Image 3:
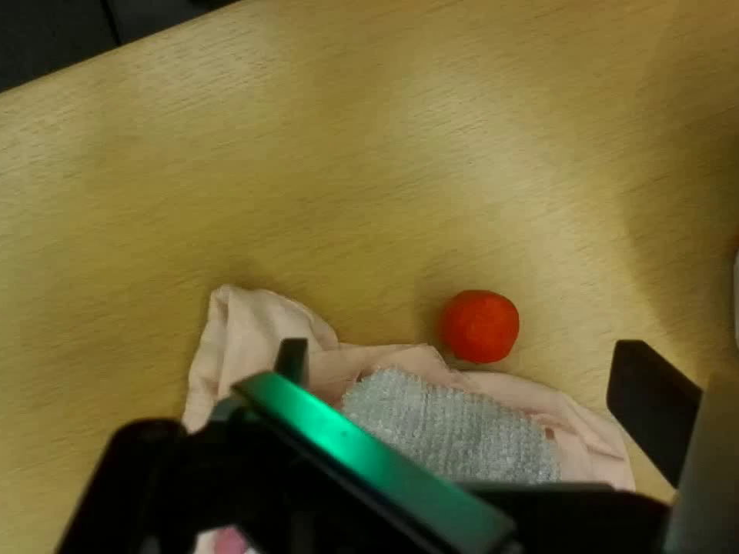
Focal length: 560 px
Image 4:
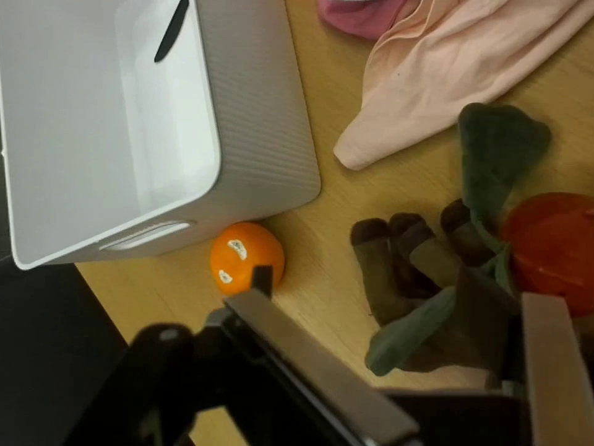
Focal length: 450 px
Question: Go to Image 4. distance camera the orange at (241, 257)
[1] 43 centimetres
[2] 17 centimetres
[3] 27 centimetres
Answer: [1]

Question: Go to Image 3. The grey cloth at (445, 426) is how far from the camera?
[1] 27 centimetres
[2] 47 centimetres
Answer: [1]

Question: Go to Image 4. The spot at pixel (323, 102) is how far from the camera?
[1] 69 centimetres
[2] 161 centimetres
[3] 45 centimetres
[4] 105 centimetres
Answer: [3]

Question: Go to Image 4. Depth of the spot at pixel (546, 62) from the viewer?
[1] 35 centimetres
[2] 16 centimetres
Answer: [1]

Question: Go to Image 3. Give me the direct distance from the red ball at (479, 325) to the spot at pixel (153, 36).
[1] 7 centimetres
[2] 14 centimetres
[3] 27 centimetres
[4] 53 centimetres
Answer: [3]

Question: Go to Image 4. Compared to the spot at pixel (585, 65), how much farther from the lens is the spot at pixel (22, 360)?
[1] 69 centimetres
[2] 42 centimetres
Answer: [2]

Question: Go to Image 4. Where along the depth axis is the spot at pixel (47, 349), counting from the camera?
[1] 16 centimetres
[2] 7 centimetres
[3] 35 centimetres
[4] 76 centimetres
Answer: [4]

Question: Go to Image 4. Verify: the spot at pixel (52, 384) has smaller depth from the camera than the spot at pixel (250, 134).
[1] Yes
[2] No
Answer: [2]

